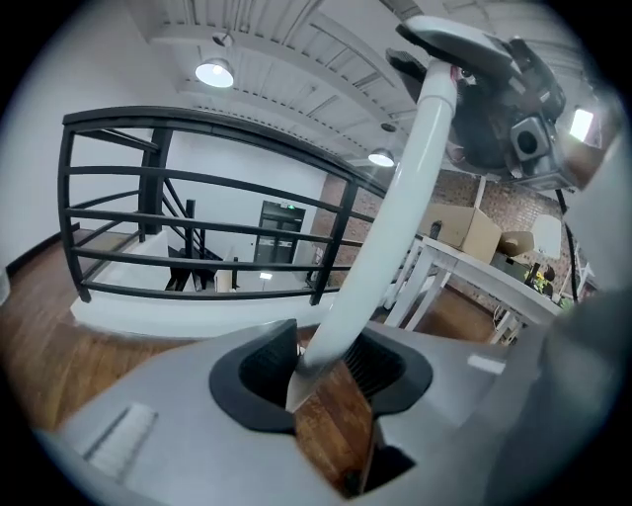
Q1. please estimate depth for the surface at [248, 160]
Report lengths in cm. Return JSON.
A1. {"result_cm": 461.5}

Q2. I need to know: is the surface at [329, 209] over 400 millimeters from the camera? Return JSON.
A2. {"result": true}

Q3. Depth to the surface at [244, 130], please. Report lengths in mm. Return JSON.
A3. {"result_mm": 426}

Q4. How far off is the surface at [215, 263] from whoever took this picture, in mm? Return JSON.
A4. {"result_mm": 591}

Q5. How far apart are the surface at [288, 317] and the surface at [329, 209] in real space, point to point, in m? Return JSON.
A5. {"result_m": 0.687}

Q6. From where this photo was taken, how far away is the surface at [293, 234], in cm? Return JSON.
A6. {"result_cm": 72.6}

